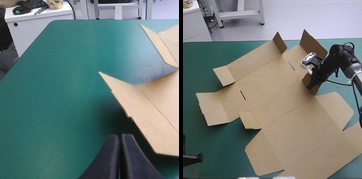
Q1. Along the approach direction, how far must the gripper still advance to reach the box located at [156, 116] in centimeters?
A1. 22.7 cm

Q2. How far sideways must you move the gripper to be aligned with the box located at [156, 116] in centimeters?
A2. right 6.2 cm

